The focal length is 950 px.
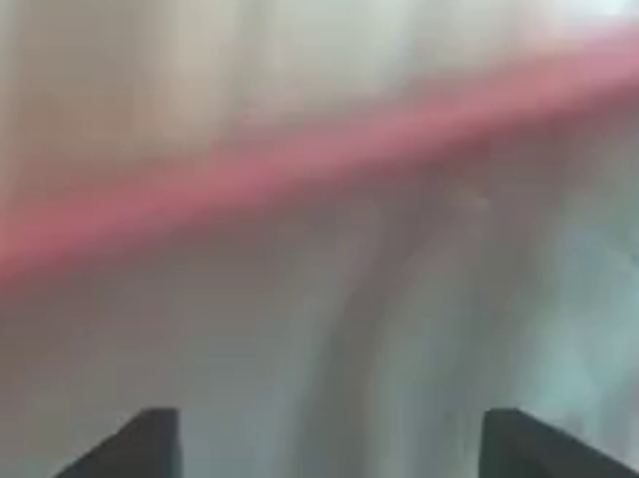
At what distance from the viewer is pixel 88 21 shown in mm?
183

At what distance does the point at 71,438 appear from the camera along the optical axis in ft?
0.561

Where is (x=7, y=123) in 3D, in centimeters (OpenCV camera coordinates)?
(-6.0, -2.2, 18.0)

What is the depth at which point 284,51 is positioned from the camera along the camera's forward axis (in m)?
0.202

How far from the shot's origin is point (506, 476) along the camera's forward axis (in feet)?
0.320

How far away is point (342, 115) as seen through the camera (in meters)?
0.211

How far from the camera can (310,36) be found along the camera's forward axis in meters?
0.204

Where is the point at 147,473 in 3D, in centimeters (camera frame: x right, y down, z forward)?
(-1.6, 2.1, 8.3)

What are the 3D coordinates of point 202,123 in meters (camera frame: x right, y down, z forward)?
(-0.025, -0.024, 0.197)

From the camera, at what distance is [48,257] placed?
0.610 feet

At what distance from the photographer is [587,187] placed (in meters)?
0.168

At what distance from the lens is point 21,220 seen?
185mm
